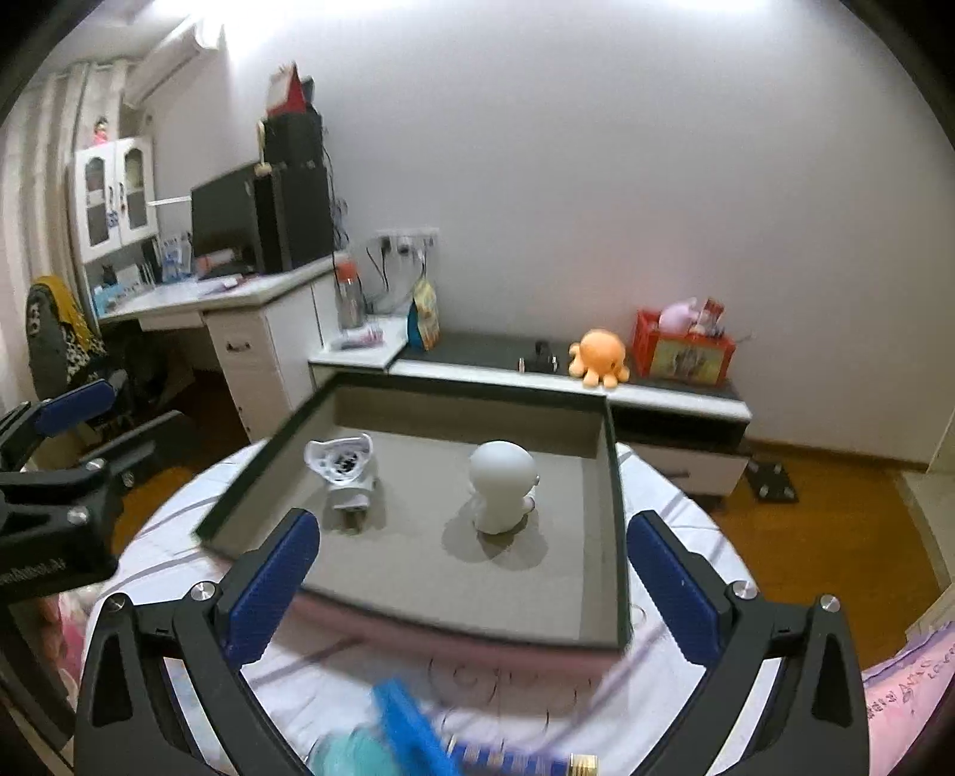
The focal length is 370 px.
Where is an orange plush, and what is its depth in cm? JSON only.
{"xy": [598, 354], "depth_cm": 102.3}
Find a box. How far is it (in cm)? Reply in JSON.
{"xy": [678, 357], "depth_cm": 103.9}
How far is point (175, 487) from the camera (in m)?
1.22
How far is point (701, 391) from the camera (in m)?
1.03
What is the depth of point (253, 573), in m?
0.07
